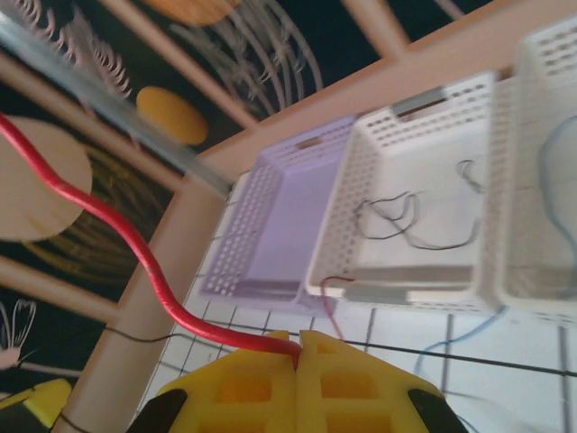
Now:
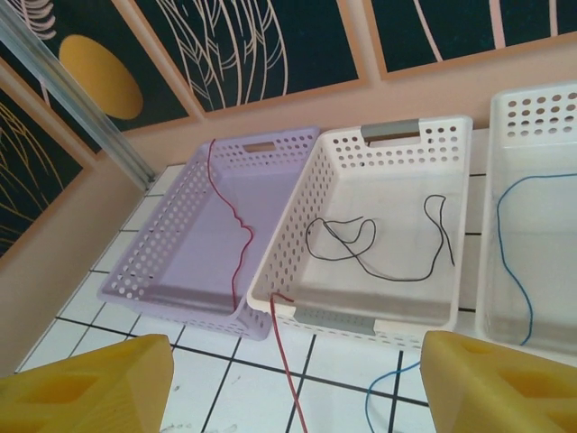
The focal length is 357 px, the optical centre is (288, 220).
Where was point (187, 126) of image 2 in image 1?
[247, 138]
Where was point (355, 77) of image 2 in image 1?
[378, 57]
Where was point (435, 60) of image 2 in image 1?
[453, 19]
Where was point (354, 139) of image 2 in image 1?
[387, 118]
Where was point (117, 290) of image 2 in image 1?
[213, 289]
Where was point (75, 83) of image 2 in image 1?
[154, 125]
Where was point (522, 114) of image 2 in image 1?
[558, 49]
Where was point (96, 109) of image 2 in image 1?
[175, 142]
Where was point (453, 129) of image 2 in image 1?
[479, 86]
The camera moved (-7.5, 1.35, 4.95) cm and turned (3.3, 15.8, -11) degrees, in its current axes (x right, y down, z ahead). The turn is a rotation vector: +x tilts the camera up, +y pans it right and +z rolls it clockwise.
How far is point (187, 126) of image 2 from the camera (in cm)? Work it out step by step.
Match in image 1: (247, 138)
Lens distortion: small
Corrected for the turn = (247, 138) rotated by (-3.3, -15.8, 11) degrees = (159, 138)
Parallax in x = 159 - 187 = -28 px
Pixels from centre = 159 - 288 = -129 px
Depth = (focal length * move right - pixels from centre * move ahead) / parallax = (357 * (-7.5) - (-129) * 4.95) / (-28) = (-2677.5 - (-638.55)) / (-28) = -2038.95 / (-28) = 72.8 cm
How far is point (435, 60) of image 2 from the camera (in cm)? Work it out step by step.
Match in image 1: (453, 19)
Lens distortion: small
Corrected for the turn = (453, 19) rotated by (-3.3, -15.8, 11) degrees = (371, 84)
Parallax in x = 371 - 435 = -64 px
Pixels from centre = 371 - 288 = 83 px
Depth = (focal length * move right - pixels from centre * move ahead) / parallax = (357 * (-7.5) - 83 * 4.95) / (-64) = (-2677.5 - 410.85) / (-64) = -3088.35 / (-64) = 48.3 cm
